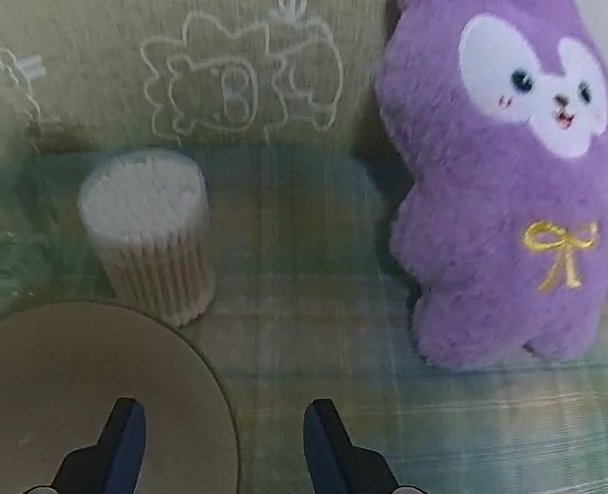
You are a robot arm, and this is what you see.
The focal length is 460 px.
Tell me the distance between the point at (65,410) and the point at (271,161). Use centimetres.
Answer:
21.1
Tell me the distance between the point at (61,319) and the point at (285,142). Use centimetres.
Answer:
20.4
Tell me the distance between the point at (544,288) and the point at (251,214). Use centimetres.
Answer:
17.4
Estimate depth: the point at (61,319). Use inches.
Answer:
5.8
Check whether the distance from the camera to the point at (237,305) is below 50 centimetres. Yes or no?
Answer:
Yes.
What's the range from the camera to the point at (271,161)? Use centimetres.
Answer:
30.7
